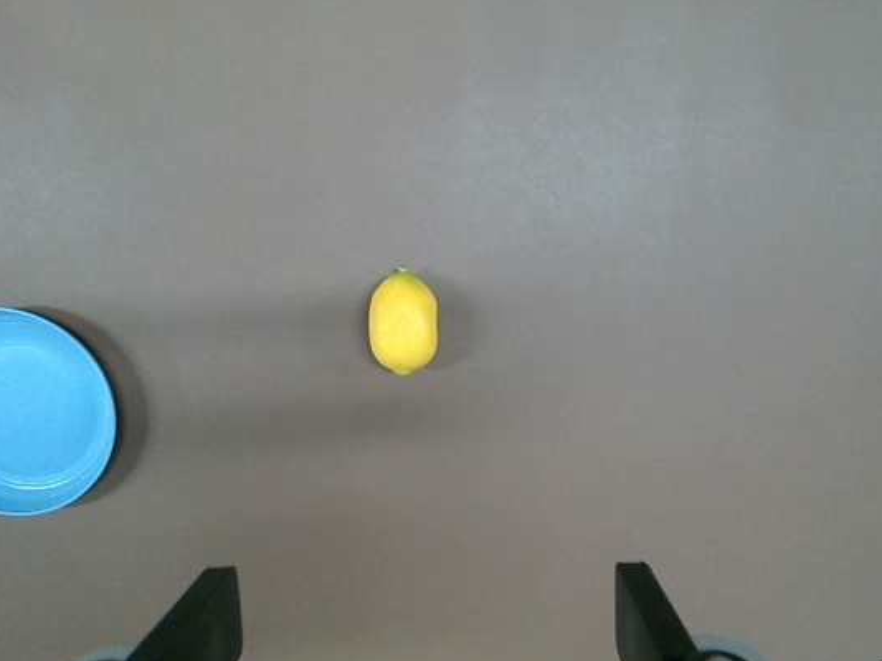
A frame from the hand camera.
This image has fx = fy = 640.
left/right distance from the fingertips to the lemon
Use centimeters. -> 4.2 cm to the left, roughly.
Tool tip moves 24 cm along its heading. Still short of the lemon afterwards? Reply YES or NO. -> YES
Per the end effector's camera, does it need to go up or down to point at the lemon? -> Go up to aim at the lemon.
